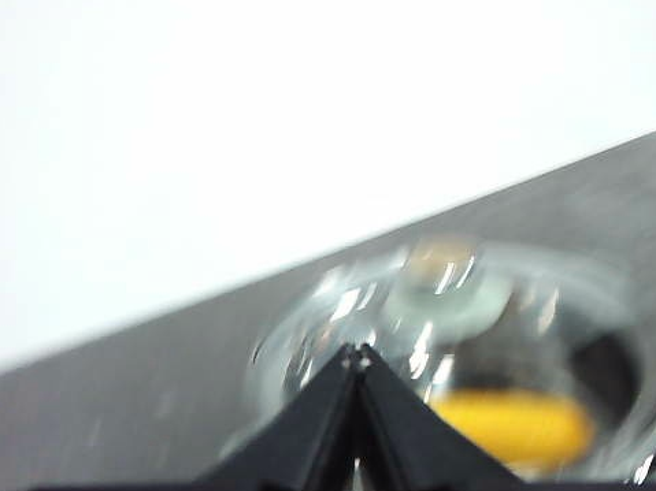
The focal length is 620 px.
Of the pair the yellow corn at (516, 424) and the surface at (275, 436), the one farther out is the yellow corn at (516, 424).
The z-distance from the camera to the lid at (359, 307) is 44.1 cm.
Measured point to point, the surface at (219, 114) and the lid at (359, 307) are 35.5 cm apart.
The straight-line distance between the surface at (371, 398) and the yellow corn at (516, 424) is 29.3 cm.
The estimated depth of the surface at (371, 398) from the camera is 10.4 cm.
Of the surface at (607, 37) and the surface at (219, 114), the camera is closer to the surface at (219, 114).
